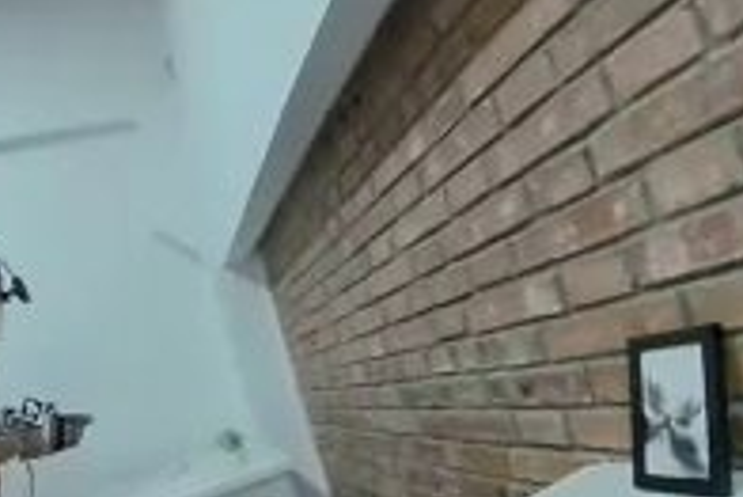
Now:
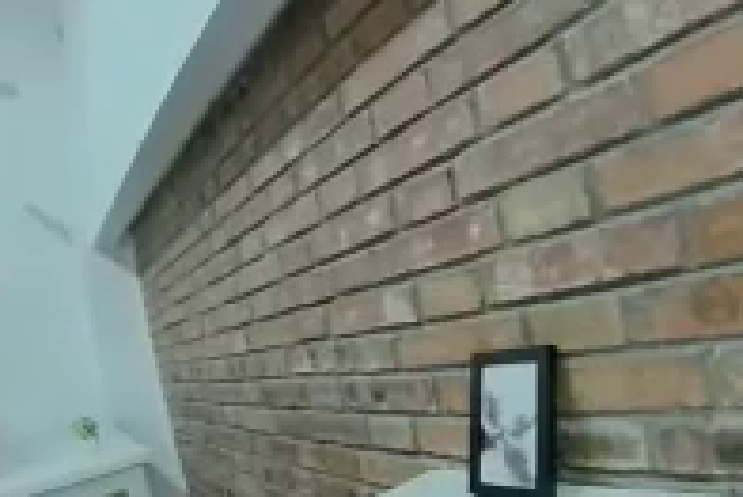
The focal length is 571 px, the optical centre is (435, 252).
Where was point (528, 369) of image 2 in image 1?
[691, 352]
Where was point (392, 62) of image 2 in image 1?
[510, 46]
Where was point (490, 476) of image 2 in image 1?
[657, 467]
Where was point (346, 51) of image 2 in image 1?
[460, 42]
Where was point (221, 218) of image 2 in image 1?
[348, 225]
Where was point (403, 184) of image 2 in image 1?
[536, 169]
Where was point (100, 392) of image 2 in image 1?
[242, 404]
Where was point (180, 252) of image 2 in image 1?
[309, 262]
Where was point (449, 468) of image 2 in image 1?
[609, 461]
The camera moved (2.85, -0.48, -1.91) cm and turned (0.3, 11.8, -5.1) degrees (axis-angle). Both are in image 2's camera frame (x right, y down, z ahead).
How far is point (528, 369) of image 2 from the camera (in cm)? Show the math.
Match in image 1: (691, 352)
Lens distortion: too large to triangulate
Depth by eye ≈ 55.3 cm
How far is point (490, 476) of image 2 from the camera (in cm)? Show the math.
Match in image 1: (657, 467)
Lens distortion: too large to triangulate
Depth by eye ≈ 56.5 cm
